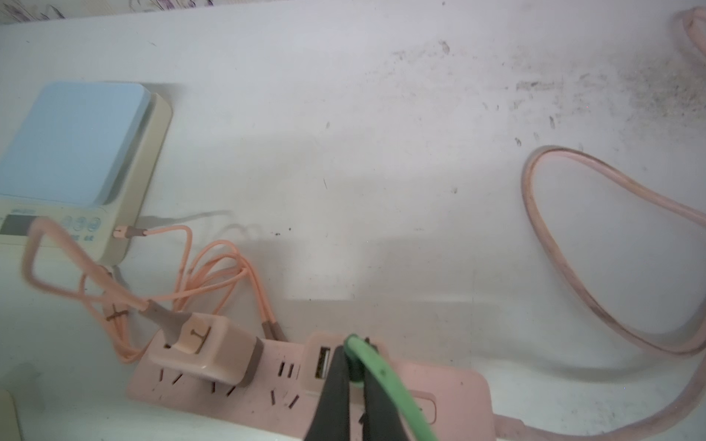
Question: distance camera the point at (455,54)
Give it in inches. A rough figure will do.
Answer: 11 inches

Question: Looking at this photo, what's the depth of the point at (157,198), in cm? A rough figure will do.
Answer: 25 centimeters

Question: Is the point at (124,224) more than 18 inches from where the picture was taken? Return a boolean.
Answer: false

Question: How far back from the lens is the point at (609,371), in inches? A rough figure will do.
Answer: 7 inches

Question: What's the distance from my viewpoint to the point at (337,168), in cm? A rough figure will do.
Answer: 25 centimeters

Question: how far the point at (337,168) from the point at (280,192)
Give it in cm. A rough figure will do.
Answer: 6 centimeters

